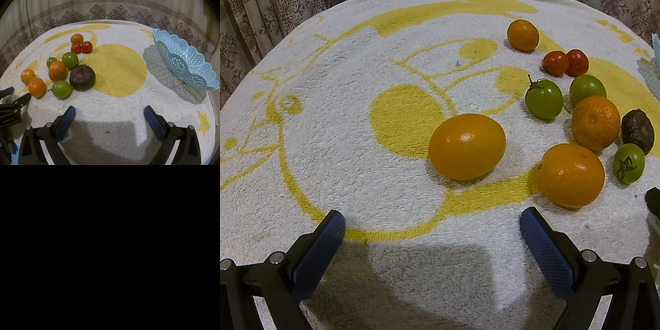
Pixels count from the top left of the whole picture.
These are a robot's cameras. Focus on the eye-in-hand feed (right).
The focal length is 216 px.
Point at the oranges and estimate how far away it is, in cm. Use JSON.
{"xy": [467, 147], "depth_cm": 10.5}
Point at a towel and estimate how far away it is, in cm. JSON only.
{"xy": [399, 23], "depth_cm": 25.5}
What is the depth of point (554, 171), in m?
0.10
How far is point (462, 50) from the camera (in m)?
0.21
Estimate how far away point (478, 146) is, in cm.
10.6
